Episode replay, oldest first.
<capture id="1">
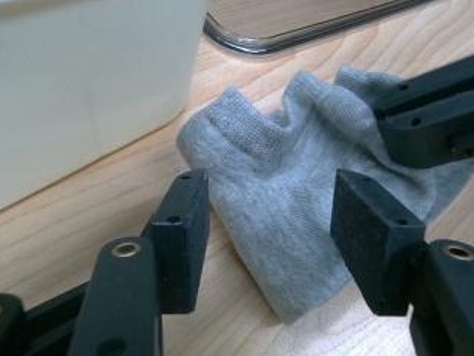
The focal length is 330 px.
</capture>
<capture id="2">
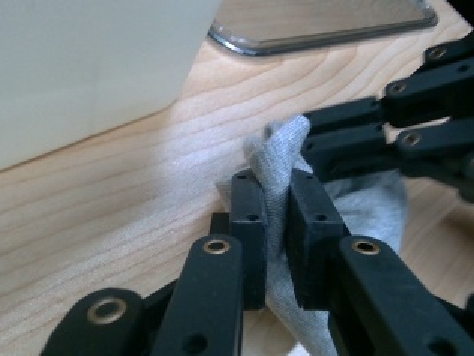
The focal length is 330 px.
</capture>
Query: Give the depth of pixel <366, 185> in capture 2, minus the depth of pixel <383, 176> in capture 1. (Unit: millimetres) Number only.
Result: -37
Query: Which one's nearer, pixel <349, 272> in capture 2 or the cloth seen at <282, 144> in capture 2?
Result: pixel <349, 272> in capture 2
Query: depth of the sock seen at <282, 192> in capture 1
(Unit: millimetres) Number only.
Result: 202
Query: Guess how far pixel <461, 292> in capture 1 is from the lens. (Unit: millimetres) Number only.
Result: 58
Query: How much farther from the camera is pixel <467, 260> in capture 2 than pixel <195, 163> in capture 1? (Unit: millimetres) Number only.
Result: 84
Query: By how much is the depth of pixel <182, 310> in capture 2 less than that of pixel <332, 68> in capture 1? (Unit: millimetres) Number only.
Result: 259
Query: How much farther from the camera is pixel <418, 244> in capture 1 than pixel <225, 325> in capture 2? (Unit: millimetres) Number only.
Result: 22
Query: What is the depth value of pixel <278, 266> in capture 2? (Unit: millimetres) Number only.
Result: 111
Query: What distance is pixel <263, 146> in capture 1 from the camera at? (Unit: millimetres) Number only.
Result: 201
